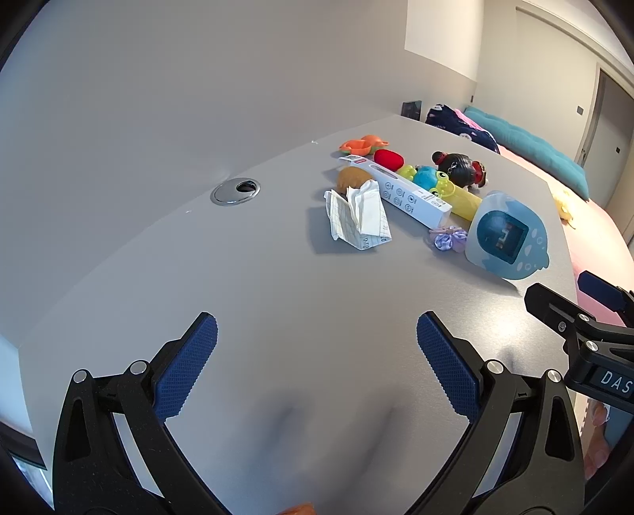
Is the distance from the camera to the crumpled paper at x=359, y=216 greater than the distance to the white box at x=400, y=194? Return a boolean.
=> False
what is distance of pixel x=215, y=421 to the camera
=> I'd estimate 0.117m.
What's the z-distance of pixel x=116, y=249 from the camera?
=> Close to 0.216m.
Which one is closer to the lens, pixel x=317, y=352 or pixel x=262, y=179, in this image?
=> Pretty sure it's pixel x=317, y=352.
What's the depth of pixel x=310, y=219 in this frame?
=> 0.256m from the camera.
